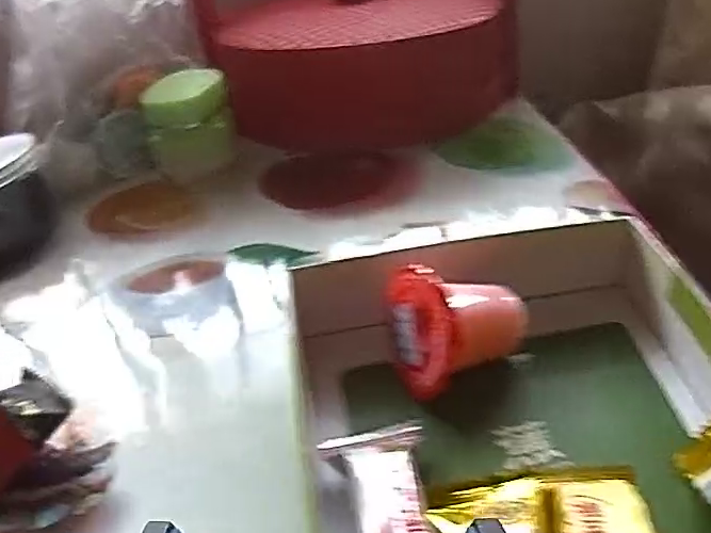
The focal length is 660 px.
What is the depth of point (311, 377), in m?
0.25
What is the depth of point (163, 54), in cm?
41.3
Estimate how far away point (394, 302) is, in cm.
24.0
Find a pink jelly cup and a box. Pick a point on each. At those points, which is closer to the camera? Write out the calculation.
Pink jelly cup: pixel (447, 326), depth ≈ 21.0 cm
Box: pixel (630, 359), depth ≈ 23.5 cm
Depths: 21.0 < 23.5
Answer: pink jelly cup
